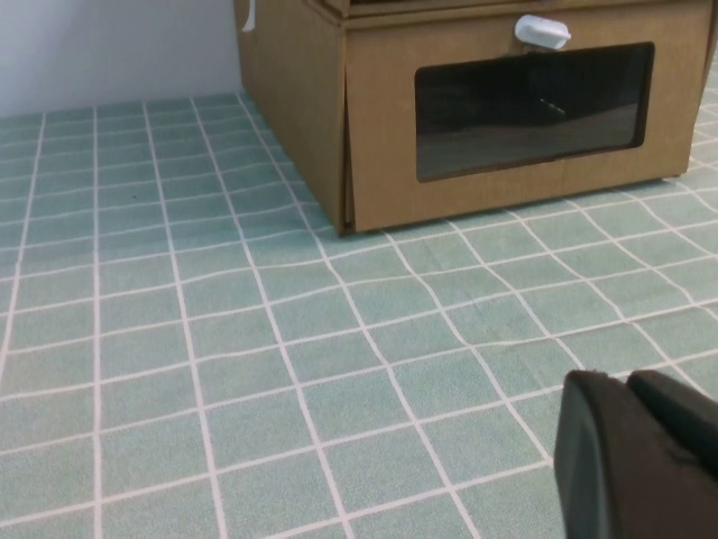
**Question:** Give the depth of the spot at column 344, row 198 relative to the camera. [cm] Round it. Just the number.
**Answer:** 45

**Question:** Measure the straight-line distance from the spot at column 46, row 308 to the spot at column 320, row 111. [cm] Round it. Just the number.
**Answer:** 21

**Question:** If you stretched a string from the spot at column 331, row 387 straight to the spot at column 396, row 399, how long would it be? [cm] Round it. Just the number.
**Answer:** 3

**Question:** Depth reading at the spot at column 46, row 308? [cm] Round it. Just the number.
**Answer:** 41

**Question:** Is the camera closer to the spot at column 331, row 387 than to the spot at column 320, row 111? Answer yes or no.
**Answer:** Yes.

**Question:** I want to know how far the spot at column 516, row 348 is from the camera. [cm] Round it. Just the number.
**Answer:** 36

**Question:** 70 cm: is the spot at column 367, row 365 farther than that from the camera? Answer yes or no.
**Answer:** No.

